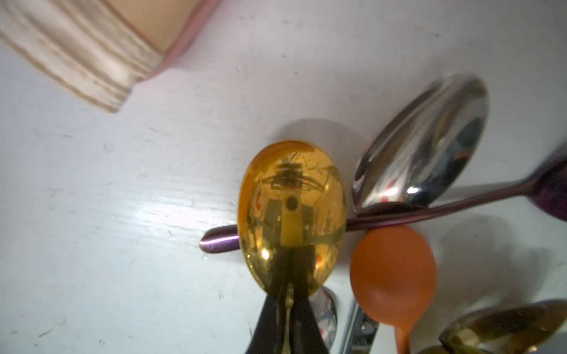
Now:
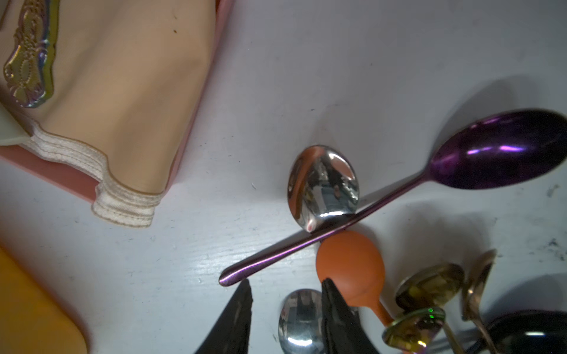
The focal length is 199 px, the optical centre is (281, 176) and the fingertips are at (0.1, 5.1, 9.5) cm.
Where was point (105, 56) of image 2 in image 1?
out of view
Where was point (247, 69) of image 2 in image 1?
out of view
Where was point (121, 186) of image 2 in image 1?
out of view
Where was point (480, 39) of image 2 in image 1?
out of view
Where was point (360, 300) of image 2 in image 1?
[397, 319]
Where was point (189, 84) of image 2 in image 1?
out of view
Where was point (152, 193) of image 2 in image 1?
[146, 38]
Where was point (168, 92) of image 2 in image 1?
out of view
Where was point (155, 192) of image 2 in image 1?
[152, 42]
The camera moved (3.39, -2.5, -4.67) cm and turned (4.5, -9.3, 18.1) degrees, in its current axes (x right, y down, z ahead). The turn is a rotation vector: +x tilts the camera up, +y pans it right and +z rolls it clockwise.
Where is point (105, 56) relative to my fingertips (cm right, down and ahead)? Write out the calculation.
Match in image 1: out of view, so can't triangulate
Estimated depth ≈ 10.4 cm
Right of the camera ≈ -9.3 cm
Down from the camera ≈ -5.9 cm
From the fingertips = (right, down, depth) − fingertips = (-9.3, -5.9, 10.4) − (0.1, 5.1, 9.5) = (-9.4, -11.0, 0.9) cm
Would the fingertips close on that exact spot? no
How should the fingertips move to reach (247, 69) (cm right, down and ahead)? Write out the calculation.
Match in image 1: out of view, so can't triangulate
Estimated depth ≈ 11.3 cm
Right of the camera ≈ -1.9 cm
Down from the camera ≈ -5.7 cm
From the fingertips = (right, down, depth) − fingertips = (-1.9, -5.7, 11.3) − (0.1, 5.1, 9.5) = (-2.0, -10.8, 1.8) cm
Would the fingertips close on that exact spot? no
